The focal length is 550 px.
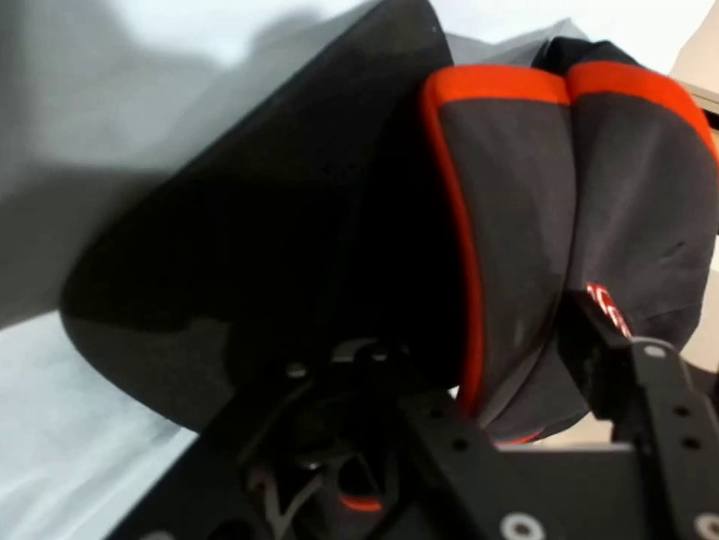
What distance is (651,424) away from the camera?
91 mm

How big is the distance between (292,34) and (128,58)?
1.70 inches

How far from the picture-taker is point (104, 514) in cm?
19.0

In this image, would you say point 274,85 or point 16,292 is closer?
point 16,292

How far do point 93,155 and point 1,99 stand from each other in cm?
2.1

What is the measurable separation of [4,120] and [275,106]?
0.059 metres

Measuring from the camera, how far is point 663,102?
0.182m

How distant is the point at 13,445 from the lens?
0.482ft

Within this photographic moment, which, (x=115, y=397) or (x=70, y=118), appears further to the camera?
(x=115, y=397)

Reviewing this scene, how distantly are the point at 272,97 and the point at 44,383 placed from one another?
0.093 metres

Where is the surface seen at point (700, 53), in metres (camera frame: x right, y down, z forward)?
(0.855, -0.542, 1.337)

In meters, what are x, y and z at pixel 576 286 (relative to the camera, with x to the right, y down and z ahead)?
(0.063, 0.005, 0.157)

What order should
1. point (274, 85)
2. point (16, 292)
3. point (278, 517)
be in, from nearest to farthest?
1. point (278, 517)
2. point (16, 292)
3. point (274, 85)

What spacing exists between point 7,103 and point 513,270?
118 millimetres

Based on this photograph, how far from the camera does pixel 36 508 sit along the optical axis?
16.5 centimetres

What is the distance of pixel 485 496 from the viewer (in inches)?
2.89

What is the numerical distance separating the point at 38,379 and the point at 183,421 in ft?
0.151

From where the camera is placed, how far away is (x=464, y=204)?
0.145m

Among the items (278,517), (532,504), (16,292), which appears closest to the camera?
(532,504)

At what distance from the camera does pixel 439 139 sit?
0.496ft

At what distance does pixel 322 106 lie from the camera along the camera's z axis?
149 millimetres

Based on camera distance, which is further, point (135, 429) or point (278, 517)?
point (135, 429)

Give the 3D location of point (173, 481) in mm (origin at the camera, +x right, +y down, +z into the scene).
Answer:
(-29, 33, 88)
